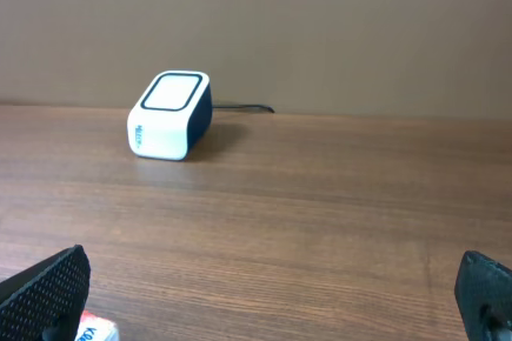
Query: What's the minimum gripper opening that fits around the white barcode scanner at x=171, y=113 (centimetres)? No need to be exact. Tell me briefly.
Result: The breadth of the white barcode scanner at x=171, y=113 is about 11 cm.
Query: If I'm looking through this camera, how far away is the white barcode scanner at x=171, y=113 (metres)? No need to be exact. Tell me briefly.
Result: The white barcode scanner at x=171, y=113 appears at a camera distance of 0.50 m.
